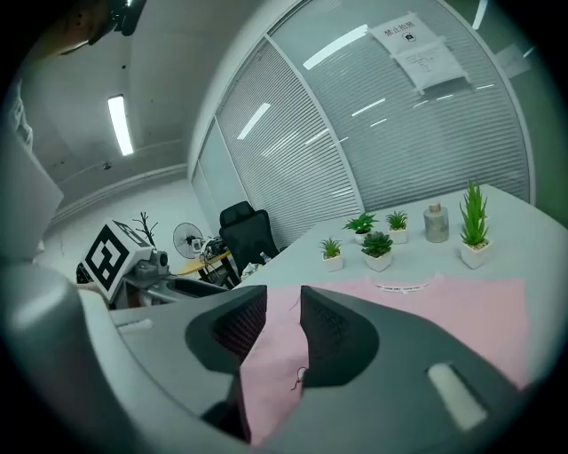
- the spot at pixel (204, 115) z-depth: 5 ft.
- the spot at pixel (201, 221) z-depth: 10 ft.
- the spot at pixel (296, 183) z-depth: 3 ft.
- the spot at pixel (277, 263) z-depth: 2 ft.
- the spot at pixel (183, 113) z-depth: 6 ft.
